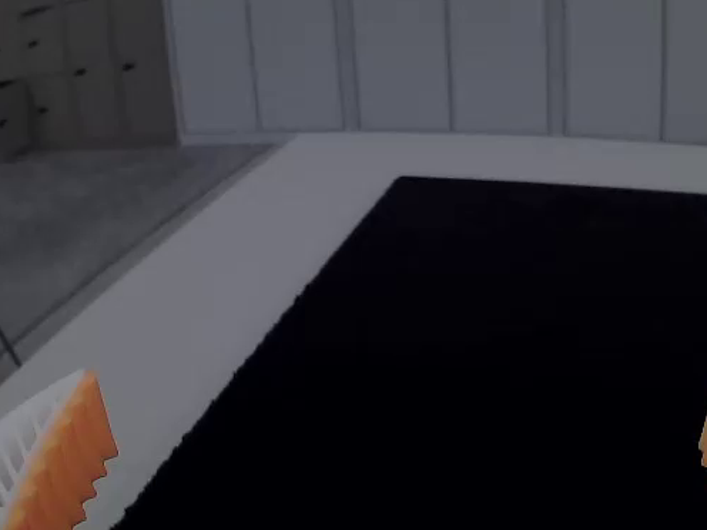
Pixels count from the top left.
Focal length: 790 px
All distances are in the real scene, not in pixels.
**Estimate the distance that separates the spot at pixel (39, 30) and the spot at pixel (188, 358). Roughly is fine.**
423 centimeters

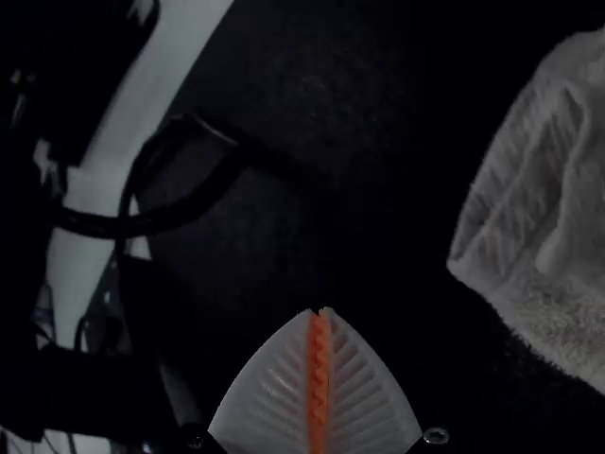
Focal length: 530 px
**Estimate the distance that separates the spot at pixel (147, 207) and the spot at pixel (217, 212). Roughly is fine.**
13 centimeters

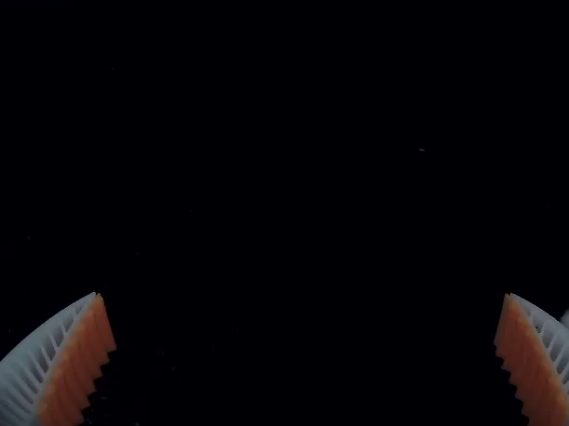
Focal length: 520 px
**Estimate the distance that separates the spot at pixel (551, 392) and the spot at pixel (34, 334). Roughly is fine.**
9 centimeters

